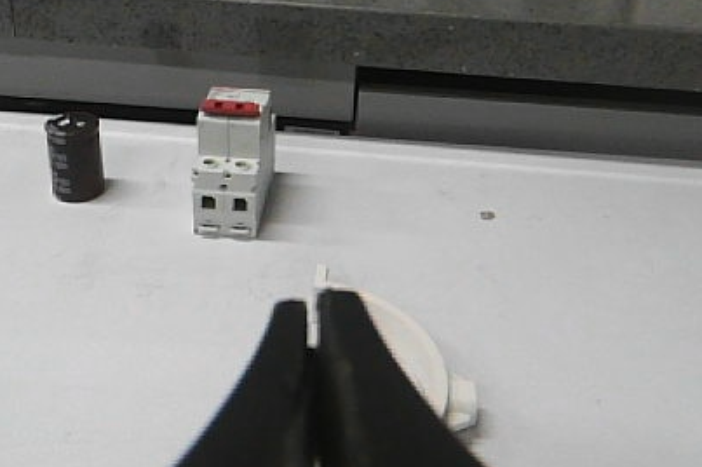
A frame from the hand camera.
1. I'm about to grab the cylinder. How wide is it?
I'd put it at 2.8 centimetres.
2. Give an estimate of the overall length of the cylinder.
It measures roughly 5.3 centimetres.
